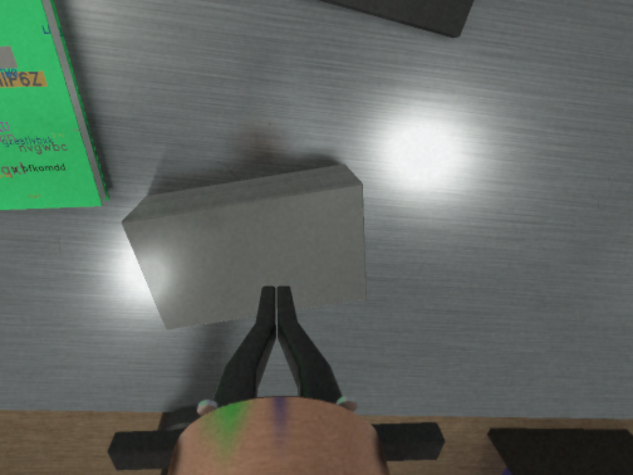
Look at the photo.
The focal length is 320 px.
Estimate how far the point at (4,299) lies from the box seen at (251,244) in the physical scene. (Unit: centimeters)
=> 23.1 centimeters
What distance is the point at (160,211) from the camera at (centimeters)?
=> 19.0 centimeters
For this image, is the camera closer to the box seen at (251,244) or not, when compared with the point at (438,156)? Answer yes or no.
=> Yes
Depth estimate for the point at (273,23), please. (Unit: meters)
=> 0.190 meters
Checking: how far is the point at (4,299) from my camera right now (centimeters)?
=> 24.2 centimeters
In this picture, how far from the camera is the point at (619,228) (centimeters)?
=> 30.4 centimeters
